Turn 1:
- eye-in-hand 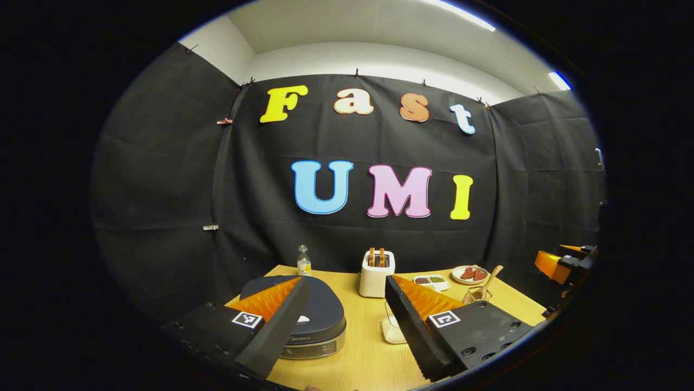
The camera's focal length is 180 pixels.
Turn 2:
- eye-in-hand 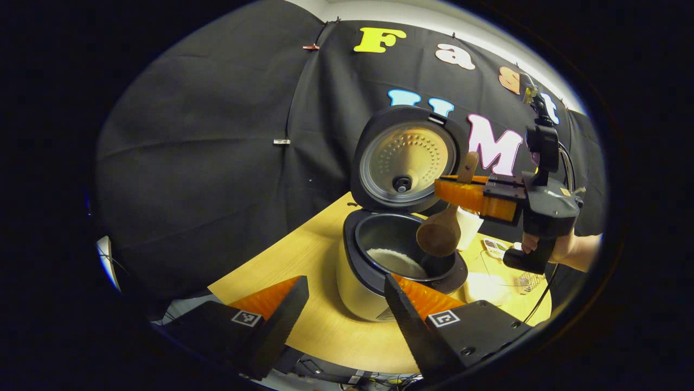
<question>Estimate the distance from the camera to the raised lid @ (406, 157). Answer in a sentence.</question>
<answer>In camera coordinates, the raised lid @ (406, 157) has a depth of 31.6 cm.</answer>
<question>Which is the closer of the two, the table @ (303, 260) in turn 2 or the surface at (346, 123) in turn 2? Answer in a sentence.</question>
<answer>Between the table @ (303, 260) in turn 2 and the surface at (346, 123) in turn 2, the one closer to the camera is the table @ (303, 260) in turn 2.</answer>
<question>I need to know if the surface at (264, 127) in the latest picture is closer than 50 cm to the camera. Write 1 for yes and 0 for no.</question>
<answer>0</answer>
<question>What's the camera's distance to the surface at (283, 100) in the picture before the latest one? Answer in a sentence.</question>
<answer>The photo places the surface at (283, 100) in the picture before the latest one at a depth of 91.1 cm.</answer>
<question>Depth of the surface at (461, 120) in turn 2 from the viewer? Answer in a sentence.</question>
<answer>Seen from the camera, the surface at (461, 120) in turn 2 lies at a depth of 63.9 cm.</answer>
